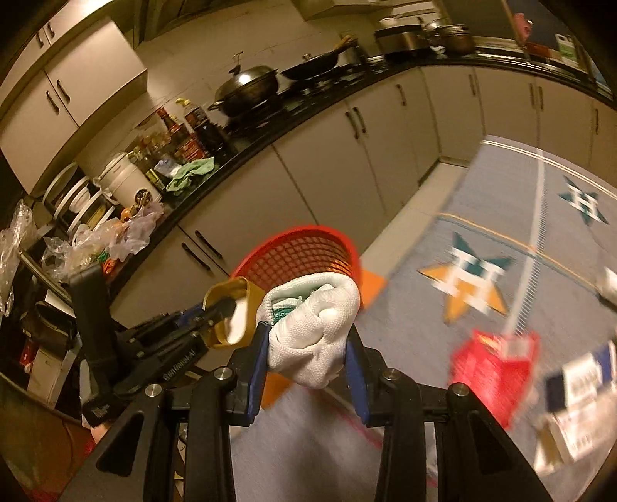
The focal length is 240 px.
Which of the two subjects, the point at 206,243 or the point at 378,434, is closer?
the point at 378,434

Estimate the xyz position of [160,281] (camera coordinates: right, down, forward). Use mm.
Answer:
(-454, 45, 646)

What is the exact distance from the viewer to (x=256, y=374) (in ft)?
0.253

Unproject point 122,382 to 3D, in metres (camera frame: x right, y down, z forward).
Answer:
(-0.124, 0.078, 0.111)

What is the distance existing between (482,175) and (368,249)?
95.8cm

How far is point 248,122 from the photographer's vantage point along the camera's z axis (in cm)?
87.4

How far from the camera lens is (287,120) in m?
0.681

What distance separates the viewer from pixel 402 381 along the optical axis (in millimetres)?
68

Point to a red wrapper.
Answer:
(498,367)

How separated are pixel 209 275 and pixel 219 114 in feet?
2.589

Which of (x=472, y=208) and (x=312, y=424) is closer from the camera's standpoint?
(x=312, y=424)

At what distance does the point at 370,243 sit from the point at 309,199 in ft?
1.653

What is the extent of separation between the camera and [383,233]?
1.235 m

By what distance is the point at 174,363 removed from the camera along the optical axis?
137 mm

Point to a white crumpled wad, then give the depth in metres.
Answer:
(316, 332), 0.096 metres

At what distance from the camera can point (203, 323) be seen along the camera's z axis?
189 millimetres

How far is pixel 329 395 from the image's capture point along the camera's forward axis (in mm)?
187

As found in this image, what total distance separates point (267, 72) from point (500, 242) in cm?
98.6

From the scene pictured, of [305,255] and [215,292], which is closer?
[215,292]
